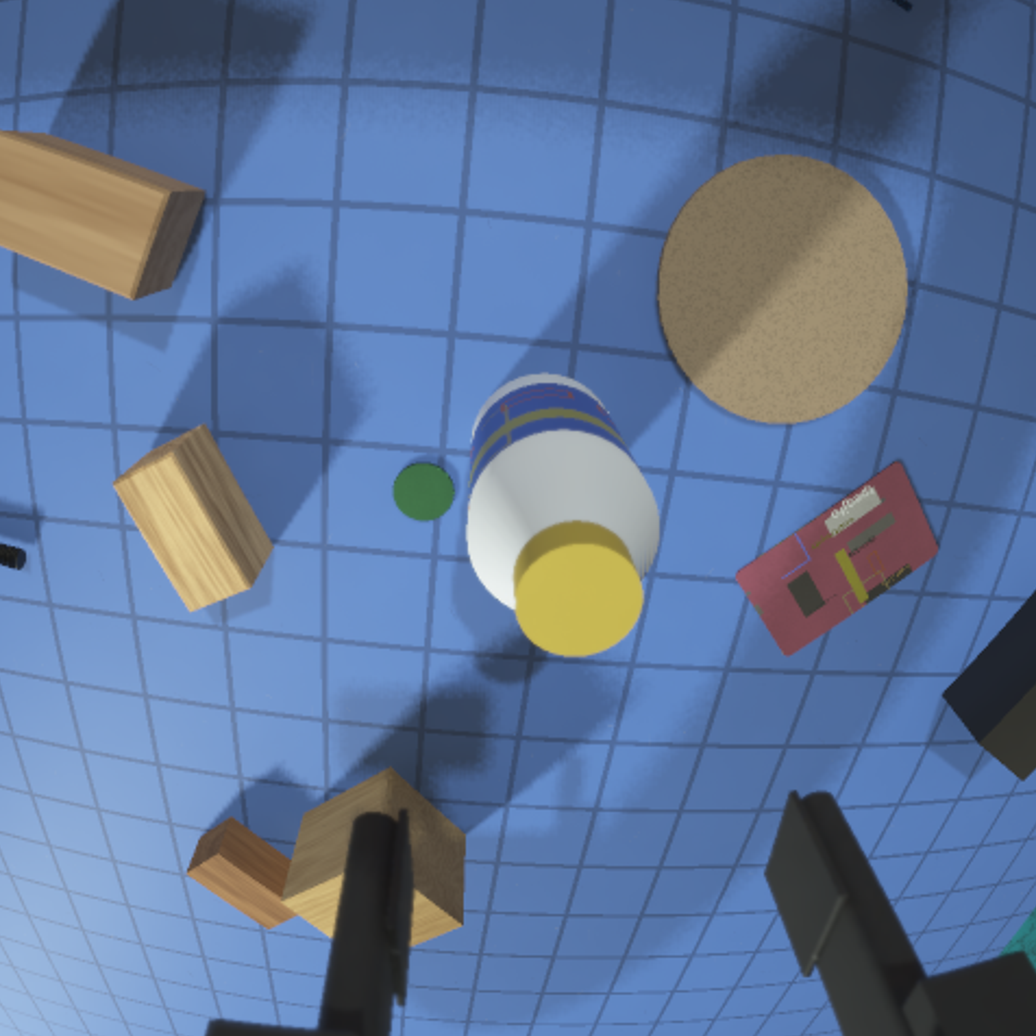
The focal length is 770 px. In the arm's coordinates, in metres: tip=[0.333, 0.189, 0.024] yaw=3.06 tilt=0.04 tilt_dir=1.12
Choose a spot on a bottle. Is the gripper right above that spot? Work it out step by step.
Bottle: at (560, 514)
Going straight down, the gripper lands at: (567, 646)
Offset right in the picture ≈ -0.001 m
Offset up in the picture ≈ 0.027 m
Picture right, in the arm's axes = (cos(yaw), sin(yaw)) = (cos(3.06), sin(3.06)) = (-0.997, 0.082)
Picture up, in the arm's axes = (-sin(yaw), cos(yaw)) = (-0.082, -0.997)
Move = offset right · picture right + offset up · picture up = -0.001 · (-0.997, 0.082) + 0.027 · (-0.082, -0.997) = (-0.001, -0.027) m
New position = tip + move = (0.333, 0.189) + (-0.001, -0.027) = (0.332, 0.162) m
Length of the move = √((-0.001)² + (-0.027)²) = 0.027 m
Lined up (within 0.02 m)? 0.027 ≥ 0.02, so no
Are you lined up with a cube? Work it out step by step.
Cube: at (329, 849)
Going straight down, the gripper lands at: (567, 646)
Offset right in the picture ≈ -0.090 m
Offset up in the picture ≈ -0.165 m
Picture right, in the arm's axes = (cos(yaw), sin(yaw)) = (cos(3.06), sin(3.06)) = (-0.997, 0.082)
Picture up, in the arm's axes = (-sin(yaw), cos(yaw)) = (-0.082, -0.997)
Move = offset right · picture right + offset up · picture up = -0.090 · (-0.997, 0.082) + (-0.165) · (-0.082, -0.997) = (0.103, 0.157) m
New position = tip + move = (0.333, 0.189) + (0.103, 0.157) = (0.436, 0.346) m
Length of the move = √(0.103² + 0.157²) = 0.188 m
Lined up (within 0.02 m)? 0.188 ≥ 0.02, so no
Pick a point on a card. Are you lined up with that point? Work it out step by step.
Card: at (839, 560)
Going straight down, the gripper lands at: (567, 646)
Offset right in the picture ≈ 0.132 m
Offset up in the picture ≈ -0.038 m (as if seen from straight overhead; perspective puts the point's pixel above the landing spot)
Picture right, in the arm's axes = (cos(yaw), sin(yaw)) = (cos(3.06), sin(3.06)) = (-0.997, 0.082)
Picture up, in the arm's axes = (-sin(yaw), cos(yaw)) = (-0.082, -0.997)
Move = offset right · picture right + offset up · picture up = 0.132 · (-0.997, 0.082) + (-0.038) · (-0.082, -0.997) = (-0.128, 0.049) m
New position = tip + move = (0.333, 0.189) + (-0.128, 0.049) = (0.205, 0.238) m
Length of the move = √((-0.128)² + 0.049²) = 0.137 m
Lined up (within 0.02 m)? 0.137 ≥ 0.02, so no
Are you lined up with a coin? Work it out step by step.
Coin: at (423, 490)
Going straight down, the gripper lands at: (567, 646)
Offset right in the picture ≈ -0.043 m
Offset up in the picture ≈ -0.006 m (as if seen from straight overhead; perspective puts the point's pixel above the landing spot)
Picture right, in the arm's axes = (cos(yaw), sin(yaw)) = (cos(3.06), sin(3.06)) = (-0.997, 0.082)
Picture up, in the arm's axes = (-sin(yaw), cos(yaw)) = (-0.082, -0.997)
Move = offset right · picture right + offset up · picture up = -0.043 · (-0.997, 0.082) + (-0.006) · (-0.082, -0.997) = (0.043, 0.002) m
New position = tip + move = (0.333, 0.189) + (0.043, 0.002) = (0.376, 0.191) m
Length of the move = √(0.043² + 0.002²) = 0.043 m
Lined up (within 0.02 m)? 0.043 ≥ 0.02, so no
